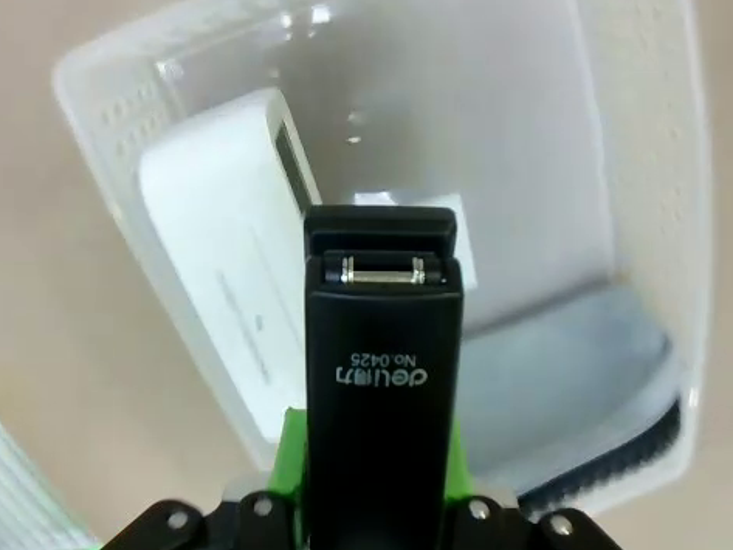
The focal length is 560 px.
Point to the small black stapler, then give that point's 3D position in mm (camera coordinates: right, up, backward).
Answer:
(380, 357), at (2, -14, -95)

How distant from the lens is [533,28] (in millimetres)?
225

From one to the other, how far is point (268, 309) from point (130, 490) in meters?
0.231

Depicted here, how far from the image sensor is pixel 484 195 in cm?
25.8

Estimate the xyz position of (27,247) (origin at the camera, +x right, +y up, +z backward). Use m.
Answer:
(-0.178, 0.015, -0.261)

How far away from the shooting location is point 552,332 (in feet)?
0.957

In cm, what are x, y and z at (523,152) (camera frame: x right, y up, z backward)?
(7.2, 5.6, -24.9)

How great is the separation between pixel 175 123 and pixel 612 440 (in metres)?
0.246

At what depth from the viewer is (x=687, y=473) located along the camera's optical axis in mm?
355

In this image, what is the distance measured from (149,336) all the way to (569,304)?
0.225 metres

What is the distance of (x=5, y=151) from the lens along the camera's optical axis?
0.237 m

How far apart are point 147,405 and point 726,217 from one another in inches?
13.63

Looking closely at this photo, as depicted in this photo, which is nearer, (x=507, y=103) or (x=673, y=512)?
(x=507, y=103)

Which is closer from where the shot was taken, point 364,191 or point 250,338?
point 250,338

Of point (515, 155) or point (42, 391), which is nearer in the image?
point (515, 155)

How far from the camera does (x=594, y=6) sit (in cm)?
22.1

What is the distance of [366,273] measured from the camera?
0.098 meters

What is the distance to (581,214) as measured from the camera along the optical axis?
264mm
